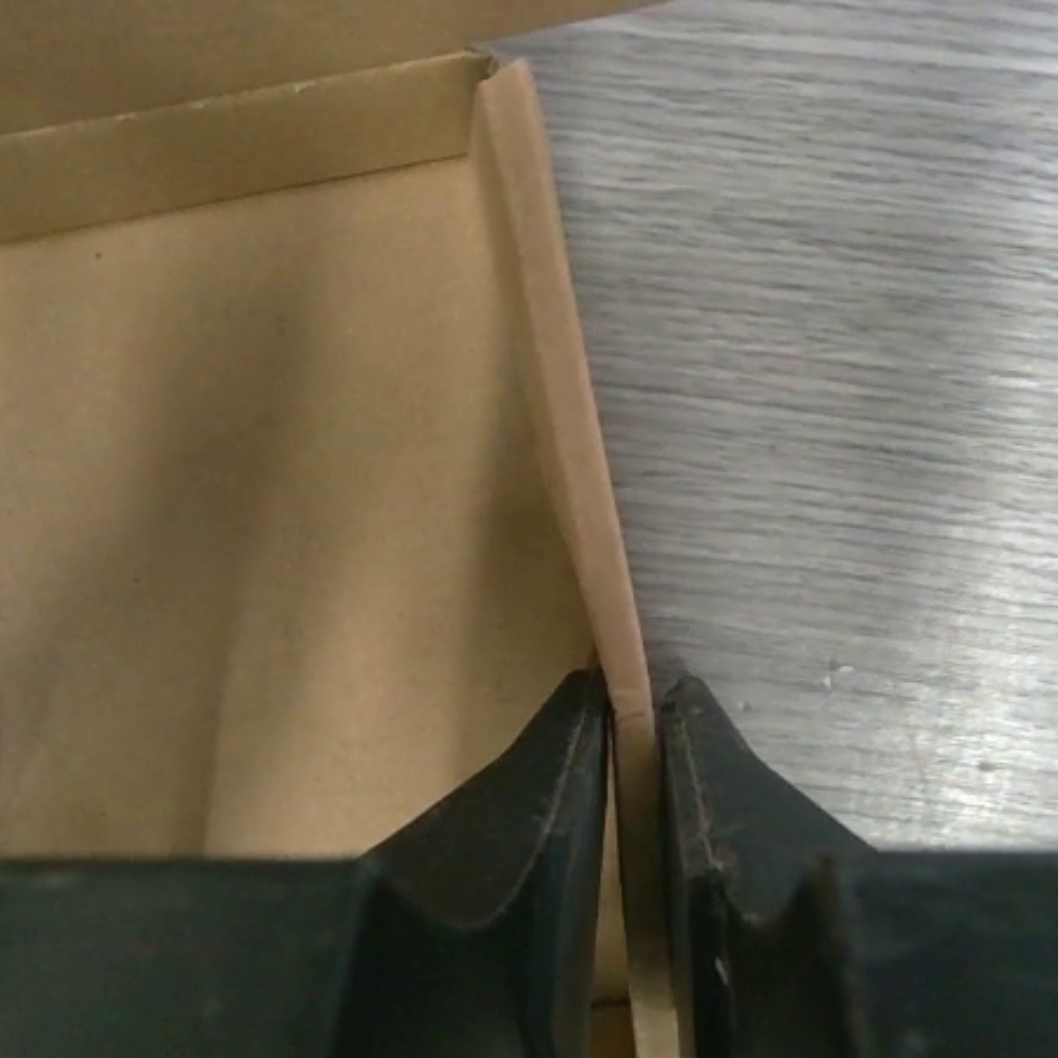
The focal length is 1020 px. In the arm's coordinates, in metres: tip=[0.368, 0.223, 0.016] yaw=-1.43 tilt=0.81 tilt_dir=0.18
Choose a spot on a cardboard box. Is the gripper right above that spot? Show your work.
Cardboard box: pixel (146, 564)
Where the gripper would land: (628, 698)
Error right in the picture ≈ -0.071 m
Error up in the picture ≈ 0.019 m
Picture right, in the arm's axes = (cos(yaw), sin(yaw)) = (cos(-1.43), sin(-1.43)) = (0.140, -0.990)
Picture up, in the arm's axes = (-sin(yaw), cos(yaw)) = (0.990, 0.140)
Move = error right × picture right + error up × picture up = -0.071 × (0.140, -0.990) + 0.019 × (0.990, 0.140) = (0.009, 0.073) m
New position = tip + move = (0.368, 0.223) + (0.009, 0.073) = (0.377, 0.296) m
Distance to move = √(0.009² + 0.073²) = 0.074 m
Lined up (within 0.02 m)? 0.074 ≥ 0.02, so no
